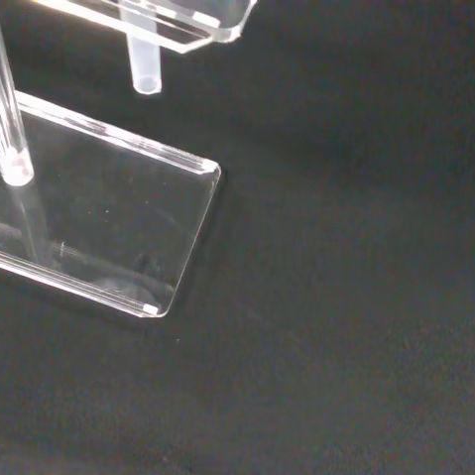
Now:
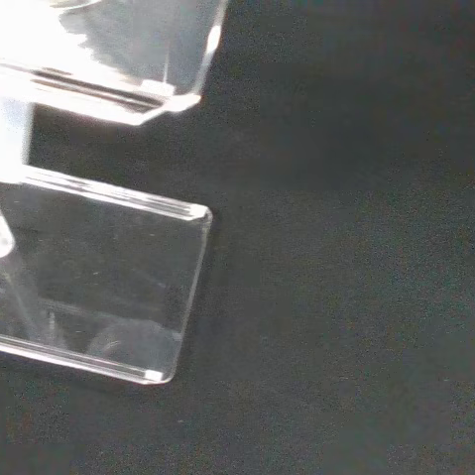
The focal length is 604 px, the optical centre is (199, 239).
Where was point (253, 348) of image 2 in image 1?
[244, 298]
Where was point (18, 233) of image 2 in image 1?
[37, 166]
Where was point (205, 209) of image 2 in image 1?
[216, 165]
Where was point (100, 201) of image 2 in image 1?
[118, 146]
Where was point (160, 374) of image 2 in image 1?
[156, 309]
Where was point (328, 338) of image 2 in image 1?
[315, 298]
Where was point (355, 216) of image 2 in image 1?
[354, 191]
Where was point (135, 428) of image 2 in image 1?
[128, 355]
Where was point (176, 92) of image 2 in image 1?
[223, 26]
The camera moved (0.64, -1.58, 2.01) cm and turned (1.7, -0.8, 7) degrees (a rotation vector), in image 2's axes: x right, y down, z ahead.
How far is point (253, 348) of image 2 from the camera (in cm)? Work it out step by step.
In image 1: (244, 298)
Lens distortion: small
Without the rotation = (244, 298) rotated by (-1.7, 0.8, -7) degrees = (261, 310)
Shift in y = 310 - 348 = -38 px
Pixels from centre = 310 - 239 = 71 px
Depth = (focal length * move down - pixels from centre * move ahead) / shift = (604 * (-1.58) - 71 * 2.01) / (-38) = (-954.32 - 142.71) / (-38) = -1097.03 / (-38) = 28.9 cm
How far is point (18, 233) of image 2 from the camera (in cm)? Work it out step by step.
In image 1: (37, 166)
Lens distortion: small
Without the rotation = (37, 166) rotated by (-1.7, 0.8, -7) degrees = (40, 204)
Shift in y = 204 - 233 = -29 px
Pixels from centre = 204 - 239 = -35 px
Depth = (focal length * move down - pixels from centre * move ahead) / shift = (604 * (-1.58) - (-35) * 2.01) / (-29) = (-954.32 - (-70.35)) / (-29) = -883.97 / (-29) = 30.5 cm
